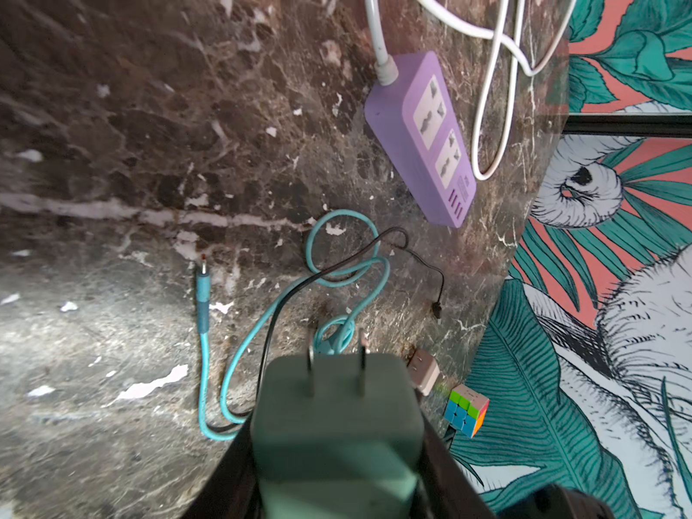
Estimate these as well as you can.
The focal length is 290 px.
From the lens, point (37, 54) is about 0.087 meters away.
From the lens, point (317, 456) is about 0.067 meters away.
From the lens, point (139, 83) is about 0.108 meters away.
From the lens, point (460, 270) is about 0.429 meters away.
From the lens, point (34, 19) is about 0.085 meters away.
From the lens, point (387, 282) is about 0.287 meters away.
